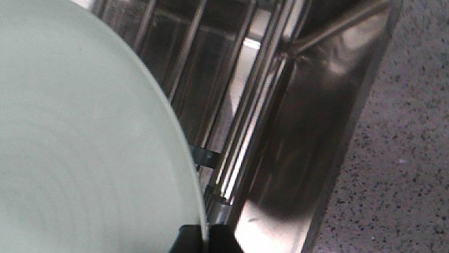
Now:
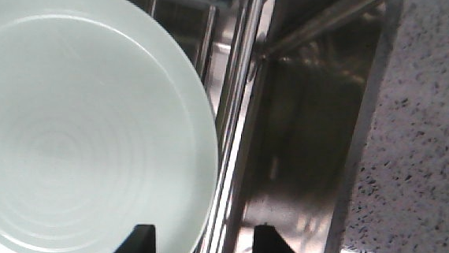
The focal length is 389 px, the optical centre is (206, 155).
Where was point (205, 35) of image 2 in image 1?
[244, 24]
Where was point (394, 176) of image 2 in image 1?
[384, 137]
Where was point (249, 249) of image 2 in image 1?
[258, 213]
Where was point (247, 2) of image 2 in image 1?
out of view
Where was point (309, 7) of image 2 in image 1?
[330, 7]
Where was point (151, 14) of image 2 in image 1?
[203, 2]
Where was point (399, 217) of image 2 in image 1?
[386, 171]
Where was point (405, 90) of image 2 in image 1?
[399, 71]
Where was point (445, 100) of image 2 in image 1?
[429, 82]
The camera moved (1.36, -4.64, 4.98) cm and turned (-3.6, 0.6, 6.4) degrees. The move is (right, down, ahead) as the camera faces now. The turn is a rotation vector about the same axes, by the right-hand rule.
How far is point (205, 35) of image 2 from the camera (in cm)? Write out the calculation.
In image 1: (244, 24)
Lens distortion: small
Without the rotation = (244, 24) rotated by (3.6, -0.6, -6.4) degrees = (224, -7)
Disparity in y = -7 - 35 = -42 px
Pixels from centre = -7 - 155 = -162 px
Depth = (focal length * move down - pixels from centre * move ahead) / disparity = (389 * (-4.64) - (-162) * 4.98) / (-42) = (-1804.96 - (-806.76)) / (-42) = -998.2 / (-42) = 23.8 cm
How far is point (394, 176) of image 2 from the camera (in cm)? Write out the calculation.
In image 1: (384, 137)
Lens distortion: small
Without the rotation = (384, 137) rotated by (3.6, -0.6, -6.4) degrees = (376, 93)
Disparity in y = 93 - 176 = -83 px
Pixels from centre = 93 - 155 = -62 px
Depth = (focal length * move down - pixels from centre * move ahead) / disparity = (389 * (-4.64) - (-62) * 4.98) / (-83) = (-1804.96 - (-308.76)) / (-83) = -1496.2 / (-83) = 18.0 cm
